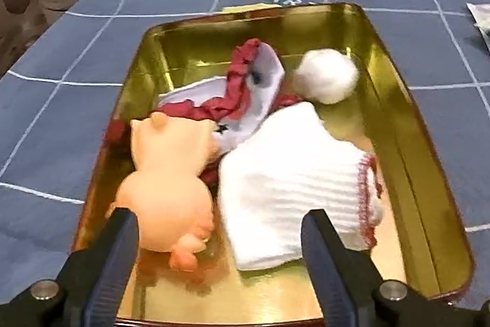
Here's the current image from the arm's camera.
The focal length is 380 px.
### From the white sock near (287,188) to the white pompom near (328,76): what is the 3D move in camera-relative left/right, up/down and forward/back? (in centimeters) Count right and up and forward as positive.
(4.2, 6.1, 7.6)

### Horizontally in the photo, is the path from the white pompom near (328,76) to the orange toy pig near (170,182) to the right or to the left?
left

### with the orange toy pig near (170,182) as reference, is the white pompom near (328,76) up or down in the image
up

### In the wrist camera image, which vertical direction is the gold tin near (424,157) from the white pompom near (328,76)? Reply with down or up.
down

### Against the orange toy pig near (170,182), is the gold tin near (424,157) positioned right or left in this shot?
right

### The gold tin near (424,157) stays put while the white pompom near (328,76) is moved to it. Is that move closer to the camera or farther from the camera?
closer

### Is the white pompom near (328,76) narrow enough for a 6.4 cm grip? Reply YES or NO.
YES

